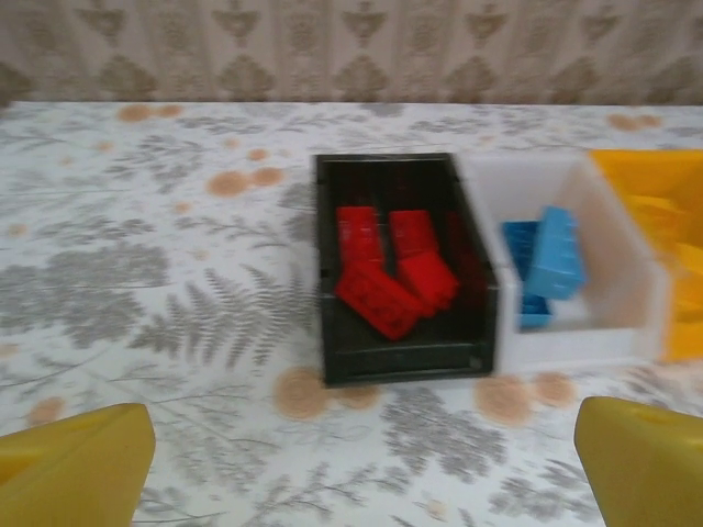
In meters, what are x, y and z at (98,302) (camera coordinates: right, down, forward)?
(-0.211, 0.031, 0.348)

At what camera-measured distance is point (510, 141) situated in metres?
0.512

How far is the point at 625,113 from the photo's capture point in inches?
22.17

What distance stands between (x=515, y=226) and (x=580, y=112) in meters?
0.307

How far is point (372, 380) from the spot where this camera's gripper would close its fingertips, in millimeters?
197

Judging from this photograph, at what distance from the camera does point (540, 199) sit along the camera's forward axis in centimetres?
40.5

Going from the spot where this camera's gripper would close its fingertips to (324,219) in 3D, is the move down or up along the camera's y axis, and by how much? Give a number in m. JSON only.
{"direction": "up", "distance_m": 0.067}

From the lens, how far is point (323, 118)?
1.718 feet

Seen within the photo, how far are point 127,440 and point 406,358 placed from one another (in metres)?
0.219

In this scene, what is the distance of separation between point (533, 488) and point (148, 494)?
0.246 m

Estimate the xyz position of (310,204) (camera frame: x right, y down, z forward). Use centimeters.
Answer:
(-4.5, -6.0, 42.9)

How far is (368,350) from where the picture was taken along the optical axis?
283 millimetres

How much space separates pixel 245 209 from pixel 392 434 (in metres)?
0.252

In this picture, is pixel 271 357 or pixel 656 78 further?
pixel 656 78

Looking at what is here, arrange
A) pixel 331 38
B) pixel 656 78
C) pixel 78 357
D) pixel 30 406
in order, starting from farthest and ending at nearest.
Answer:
pixel 656 78 → pixel 331 38 → pixel 78 357 → pixel 30 406

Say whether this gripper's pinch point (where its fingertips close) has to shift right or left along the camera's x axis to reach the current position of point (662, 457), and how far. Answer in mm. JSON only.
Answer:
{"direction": "right", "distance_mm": 48}

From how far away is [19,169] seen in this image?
44.2cm

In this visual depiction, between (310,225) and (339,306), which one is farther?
(310,225)

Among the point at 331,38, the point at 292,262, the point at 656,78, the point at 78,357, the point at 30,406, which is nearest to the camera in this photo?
the point at 30,406

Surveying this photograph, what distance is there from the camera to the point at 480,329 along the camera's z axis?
301 mm

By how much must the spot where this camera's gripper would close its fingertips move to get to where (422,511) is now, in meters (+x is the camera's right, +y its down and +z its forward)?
(0.040, 0.120, 0.172)

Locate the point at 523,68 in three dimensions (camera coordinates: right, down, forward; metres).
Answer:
(0.214, -0.249, 0.540)

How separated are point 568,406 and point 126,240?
0.395 meters

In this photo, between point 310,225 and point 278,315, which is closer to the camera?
point 278,315

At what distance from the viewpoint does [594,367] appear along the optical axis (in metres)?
0.332

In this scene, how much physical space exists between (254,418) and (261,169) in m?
0.266

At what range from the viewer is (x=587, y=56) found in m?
0.534
